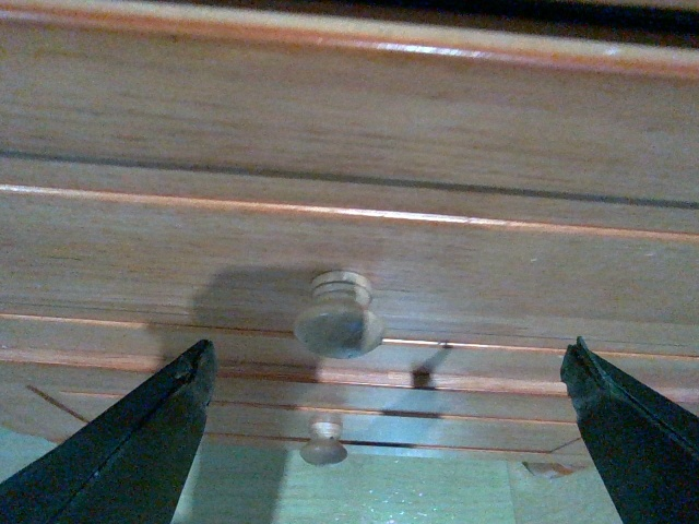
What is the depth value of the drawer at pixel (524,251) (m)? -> Approximately 0.091 m.
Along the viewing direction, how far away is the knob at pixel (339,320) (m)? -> The camera is 0.097 m from the knob at pixel (339,320).
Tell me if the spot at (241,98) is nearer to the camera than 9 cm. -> Yep
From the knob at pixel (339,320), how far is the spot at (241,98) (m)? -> Around 0.051 m.
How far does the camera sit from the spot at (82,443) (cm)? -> 6.8 cm from the camera.
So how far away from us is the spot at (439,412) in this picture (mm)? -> Close to 196 mm.
